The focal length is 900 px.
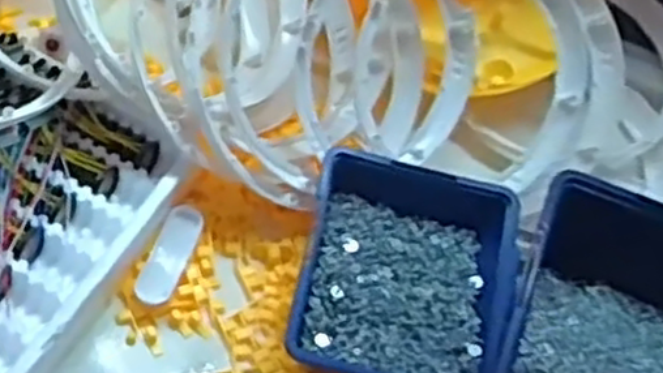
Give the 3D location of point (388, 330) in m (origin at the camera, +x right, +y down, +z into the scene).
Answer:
(0.031, 0.084, 0.543)

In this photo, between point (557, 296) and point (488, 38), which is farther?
point (488, 38)

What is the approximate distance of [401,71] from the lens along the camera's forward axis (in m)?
0.64

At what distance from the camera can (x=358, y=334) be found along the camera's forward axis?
53.8 centimetres

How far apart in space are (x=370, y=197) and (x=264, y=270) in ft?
0.27

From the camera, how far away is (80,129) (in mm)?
571

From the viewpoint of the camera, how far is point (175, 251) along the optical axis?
1.819 feet

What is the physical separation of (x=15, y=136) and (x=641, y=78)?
455 mm

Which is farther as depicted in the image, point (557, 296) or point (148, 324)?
point (557, 296)

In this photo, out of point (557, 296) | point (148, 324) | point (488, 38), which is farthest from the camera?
point (488, 38)

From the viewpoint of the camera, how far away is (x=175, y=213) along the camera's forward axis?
0.57 m

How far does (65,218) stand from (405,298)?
0.693 ft

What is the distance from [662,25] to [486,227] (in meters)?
0.25

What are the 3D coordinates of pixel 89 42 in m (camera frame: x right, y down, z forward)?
(-0.144, -0.087, 0.527)

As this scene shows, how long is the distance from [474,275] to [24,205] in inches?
10.90

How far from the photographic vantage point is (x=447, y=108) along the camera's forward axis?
25.20 inches

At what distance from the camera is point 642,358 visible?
1.871 ft

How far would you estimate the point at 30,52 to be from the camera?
1.904ft

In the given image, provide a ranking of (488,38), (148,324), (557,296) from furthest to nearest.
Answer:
(488,38) → (557,296) → (148,324)

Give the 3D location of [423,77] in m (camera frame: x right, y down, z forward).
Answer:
(0.060, -0.074, 0.642)

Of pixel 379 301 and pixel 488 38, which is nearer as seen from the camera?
pixel 379 301

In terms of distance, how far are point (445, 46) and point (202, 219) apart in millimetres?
203

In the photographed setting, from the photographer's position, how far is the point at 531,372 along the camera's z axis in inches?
21.03
